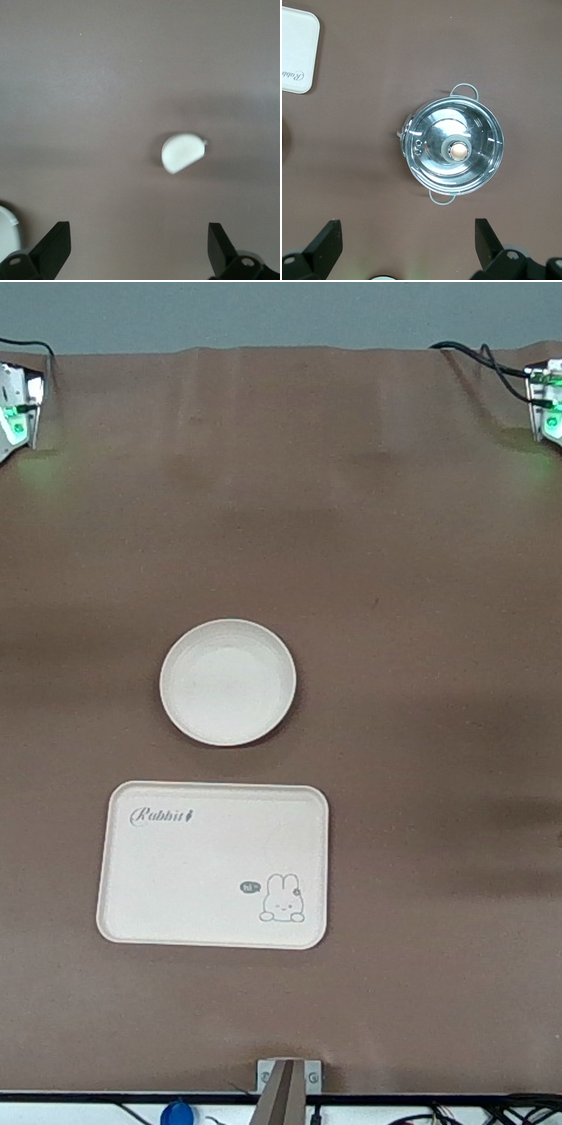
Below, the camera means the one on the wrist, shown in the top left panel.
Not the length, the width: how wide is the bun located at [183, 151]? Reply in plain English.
6.4cm wide.

